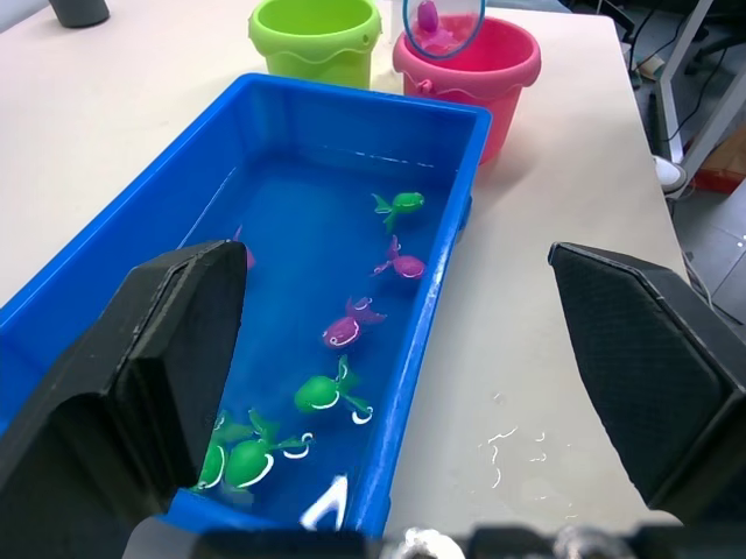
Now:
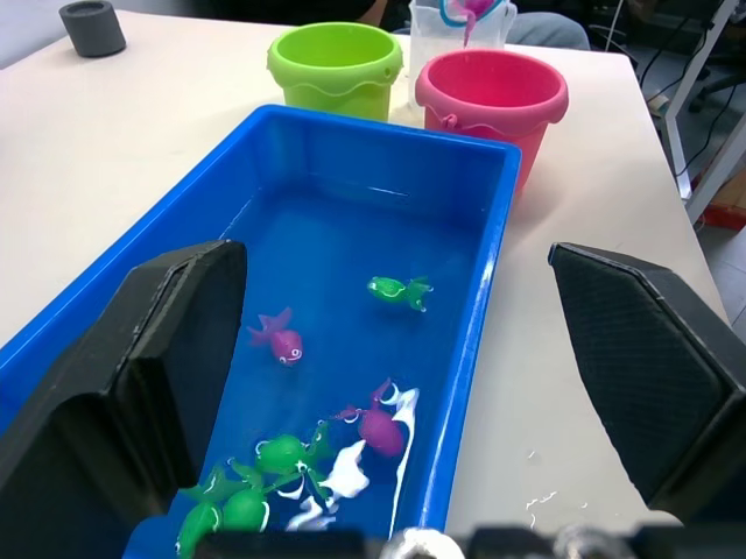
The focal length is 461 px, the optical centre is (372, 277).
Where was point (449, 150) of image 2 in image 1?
[423, 115]
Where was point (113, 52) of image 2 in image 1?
[96, 23]
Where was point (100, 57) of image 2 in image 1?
[84, 28]
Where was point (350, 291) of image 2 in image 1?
[330, 252]
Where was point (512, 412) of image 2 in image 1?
[479, 359]
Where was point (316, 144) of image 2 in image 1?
[296, 112]
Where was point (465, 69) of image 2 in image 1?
[443, 34]
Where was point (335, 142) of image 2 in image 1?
[314, 109]
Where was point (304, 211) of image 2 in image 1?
[288, 178]
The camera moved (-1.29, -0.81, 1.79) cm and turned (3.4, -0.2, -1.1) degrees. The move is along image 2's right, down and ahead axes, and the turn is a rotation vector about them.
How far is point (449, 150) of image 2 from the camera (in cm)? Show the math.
In image 1: (423, 115)
Lens distortion: small
Without the rotation = (423, 115) rotated by (-3.4, 0.2, 1.1) degrees = (426, 146)
Shift in x = 426 - 449 = -23 px
Pixels from centre = 426 - 372 = 54 px
Depth = (focal length · move right - pixels from centre · move ahead) / shift = (461 · (-1.29) - 54 · 1.79) / (-23) = (-594.69 - 96.66) / (-23) = -691.35 / (-23) = 30.1 cm
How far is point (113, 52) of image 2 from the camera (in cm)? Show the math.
In image 1: (96, 23)
Lens distortion: small
Without the rotation = (96, 23) rotated by (-3.4, 0.2, 1.1) degrees = (111, 53)
Shift in x = 111 - 113 = -2 px, too small to triangulate
Depth ≈ 62.3 cm
